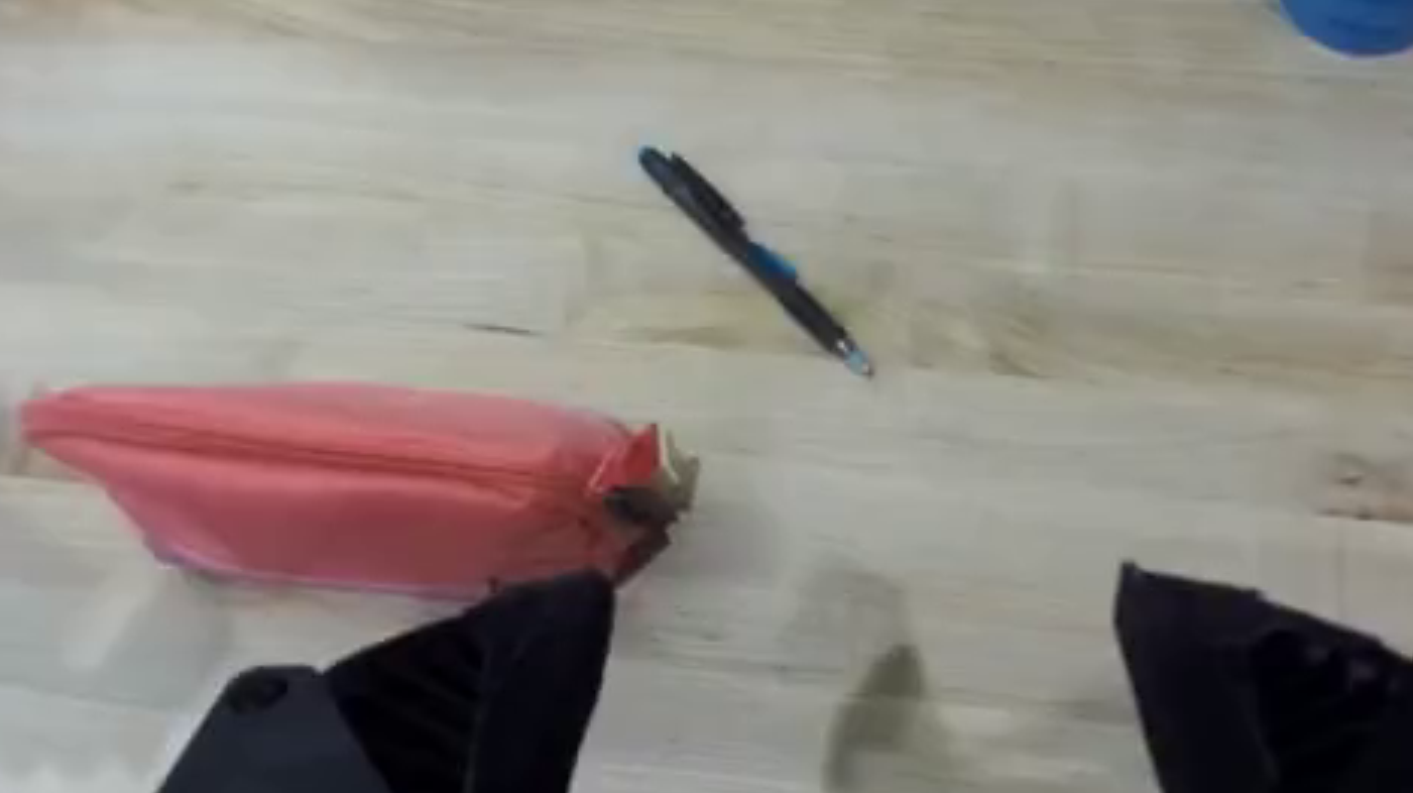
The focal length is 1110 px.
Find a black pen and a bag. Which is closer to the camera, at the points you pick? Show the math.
Black pen: at (754, 261), depth ≈ 47.6 cm
Bag: at (331, 482), depth ≈ 39.3 cm
Compare the depths: 39.3 < 47.6
Closer to the camera: bag
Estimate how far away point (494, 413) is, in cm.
41.8
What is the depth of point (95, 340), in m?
0.507
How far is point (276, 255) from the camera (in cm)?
50.6
